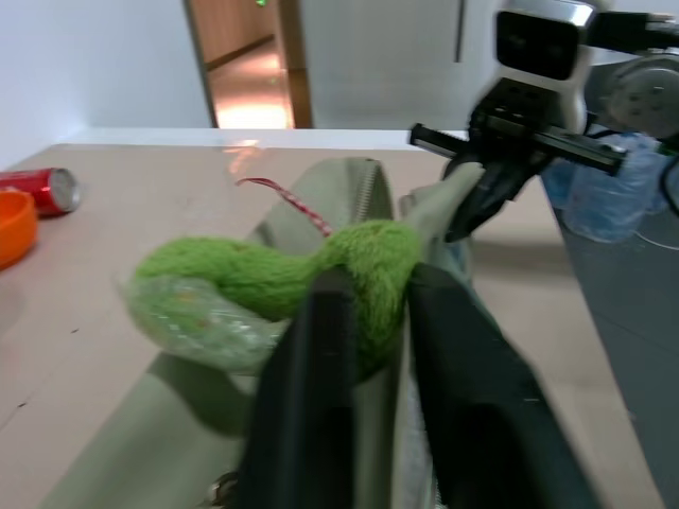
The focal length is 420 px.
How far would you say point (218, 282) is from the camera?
0.105 meters

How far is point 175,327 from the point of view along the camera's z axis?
0.099 m

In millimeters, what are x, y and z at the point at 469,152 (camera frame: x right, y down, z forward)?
(79, -64, 260)

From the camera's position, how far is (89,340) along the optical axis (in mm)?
321

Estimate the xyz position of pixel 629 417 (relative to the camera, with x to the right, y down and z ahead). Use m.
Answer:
(0.174, 0.099, 0.250)

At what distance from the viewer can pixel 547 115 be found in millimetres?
235

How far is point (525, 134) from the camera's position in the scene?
0.240 metres

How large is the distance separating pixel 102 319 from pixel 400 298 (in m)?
0.331

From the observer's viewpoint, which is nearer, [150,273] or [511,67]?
[150,273]

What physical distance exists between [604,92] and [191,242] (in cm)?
30.1

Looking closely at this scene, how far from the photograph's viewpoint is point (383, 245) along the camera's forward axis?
0.092 meters

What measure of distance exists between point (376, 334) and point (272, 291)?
0.101ft

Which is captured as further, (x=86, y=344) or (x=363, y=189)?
(x=86, y=344)

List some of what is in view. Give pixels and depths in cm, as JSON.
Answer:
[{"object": "plush", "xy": [266, 280], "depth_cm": 10.5}]

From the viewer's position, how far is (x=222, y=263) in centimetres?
10.6

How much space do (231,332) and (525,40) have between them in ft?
0.683

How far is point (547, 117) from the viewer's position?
0.236m

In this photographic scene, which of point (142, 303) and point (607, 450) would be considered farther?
point (607, 450)
